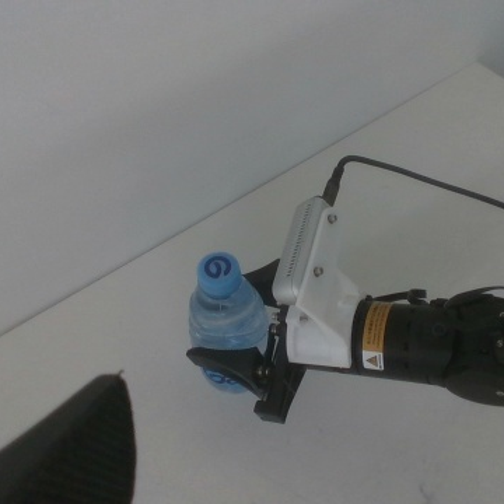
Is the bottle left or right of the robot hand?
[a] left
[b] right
[a] left

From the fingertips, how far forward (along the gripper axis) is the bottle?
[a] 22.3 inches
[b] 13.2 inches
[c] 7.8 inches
[b] 13.2 inches

